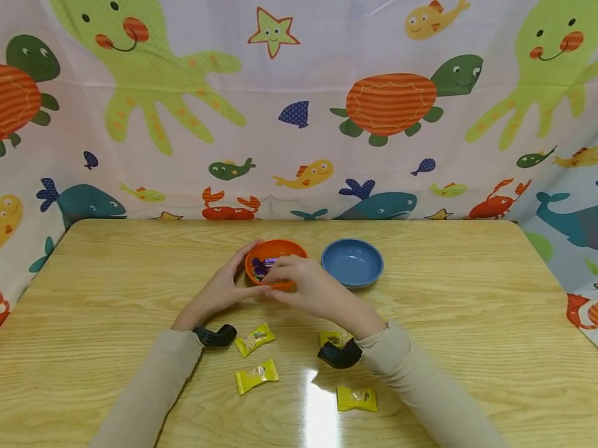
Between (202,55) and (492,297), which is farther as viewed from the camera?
(492,297)

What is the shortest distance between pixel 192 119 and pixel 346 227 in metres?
0.39

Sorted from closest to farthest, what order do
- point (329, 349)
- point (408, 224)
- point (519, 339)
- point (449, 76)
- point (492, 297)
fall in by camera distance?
point (329, 349), point (449, 76), point (519, 339), point (492, 297), point (408, 224)

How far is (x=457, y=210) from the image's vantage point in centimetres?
67.3

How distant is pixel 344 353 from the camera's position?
15.18 inches

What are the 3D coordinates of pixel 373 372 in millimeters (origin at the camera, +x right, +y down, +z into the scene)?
(91, 201, 363)

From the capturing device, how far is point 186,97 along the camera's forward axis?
452mm

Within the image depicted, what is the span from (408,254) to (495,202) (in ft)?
0.85

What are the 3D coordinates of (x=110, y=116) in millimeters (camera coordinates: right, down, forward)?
(-293, -187, 492)

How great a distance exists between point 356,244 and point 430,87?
0.32m

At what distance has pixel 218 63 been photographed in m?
0.42

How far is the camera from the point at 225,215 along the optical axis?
676 mm

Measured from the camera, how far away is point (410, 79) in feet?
1.43

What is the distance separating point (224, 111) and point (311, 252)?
31.9 centimetres

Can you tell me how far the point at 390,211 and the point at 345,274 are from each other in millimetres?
219

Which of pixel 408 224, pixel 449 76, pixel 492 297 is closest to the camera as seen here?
pixel 449 76

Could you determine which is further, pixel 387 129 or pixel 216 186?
pixel 216 186

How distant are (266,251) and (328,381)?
0.852 ft

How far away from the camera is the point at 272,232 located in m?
0.66

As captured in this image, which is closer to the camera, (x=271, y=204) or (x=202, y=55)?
(x=202, y=55)

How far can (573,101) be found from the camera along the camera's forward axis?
49.2 cm

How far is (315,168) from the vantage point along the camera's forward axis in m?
0.56

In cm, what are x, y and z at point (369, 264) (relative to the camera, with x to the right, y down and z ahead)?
(13.2, 8.4, 55.9)
